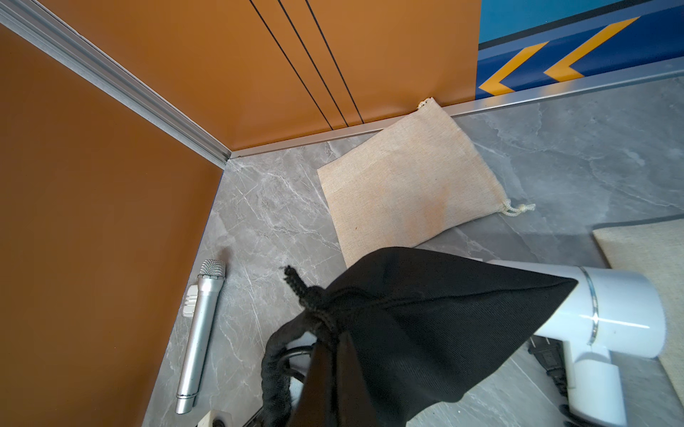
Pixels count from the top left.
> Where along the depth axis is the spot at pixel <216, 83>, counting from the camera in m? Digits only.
0.464
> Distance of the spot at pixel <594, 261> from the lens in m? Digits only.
0.259
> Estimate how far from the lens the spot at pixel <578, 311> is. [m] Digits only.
0.205
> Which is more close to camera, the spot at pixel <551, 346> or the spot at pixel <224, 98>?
spot at pixel <551, 346>
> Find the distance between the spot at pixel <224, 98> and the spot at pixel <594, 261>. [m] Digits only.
0.622
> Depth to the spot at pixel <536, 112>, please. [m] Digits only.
0.342
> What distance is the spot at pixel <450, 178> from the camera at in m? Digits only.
0.354
